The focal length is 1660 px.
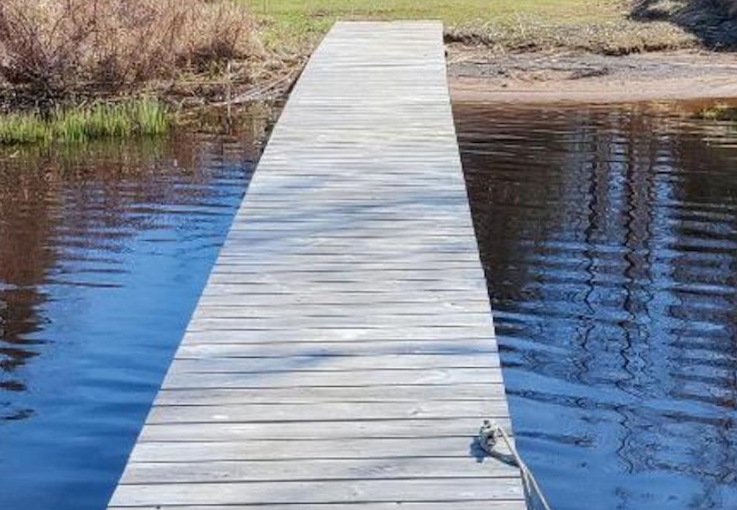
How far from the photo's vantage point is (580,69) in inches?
759

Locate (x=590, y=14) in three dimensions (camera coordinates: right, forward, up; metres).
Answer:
(2.92, 21.82, 3.16)

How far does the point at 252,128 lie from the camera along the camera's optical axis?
16482 mm

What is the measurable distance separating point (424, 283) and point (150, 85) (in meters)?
9.63

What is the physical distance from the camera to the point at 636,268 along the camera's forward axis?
11.0 m

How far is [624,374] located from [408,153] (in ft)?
12.0

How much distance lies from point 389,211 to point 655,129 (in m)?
6.85

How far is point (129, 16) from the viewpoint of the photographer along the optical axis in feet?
57.5

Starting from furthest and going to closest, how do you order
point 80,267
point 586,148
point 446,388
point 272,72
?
point 272,72 > point 586,148 > point 80,267 > point 446,388

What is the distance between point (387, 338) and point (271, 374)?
71 centimetres

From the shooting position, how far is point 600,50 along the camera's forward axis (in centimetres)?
2006

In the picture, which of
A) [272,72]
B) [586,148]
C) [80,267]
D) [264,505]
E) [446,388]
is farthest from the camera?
[272,72]

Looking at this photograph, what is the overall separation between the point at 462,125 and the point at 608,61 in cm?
389

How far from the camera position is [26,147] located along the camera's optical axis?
15.7m

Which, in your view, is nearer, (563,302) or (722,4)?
(563,302)

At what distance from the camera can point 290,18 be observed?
2105cm

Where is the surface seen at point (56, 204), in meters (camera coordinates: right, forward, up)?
(-2.48, 13.14, 0.40)

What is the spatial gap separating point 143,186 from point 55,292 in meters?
3.50

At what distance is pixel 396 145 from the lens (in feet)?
40.6

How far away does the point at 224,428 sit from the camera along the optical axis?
6553 millimetres

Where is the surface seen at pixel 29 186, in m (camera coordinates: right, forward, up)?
(-2.85, 13.89, 0.57)

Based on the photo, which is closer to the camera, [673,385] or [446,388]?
[446,388]

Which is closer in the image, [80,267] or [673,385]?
[673,385]
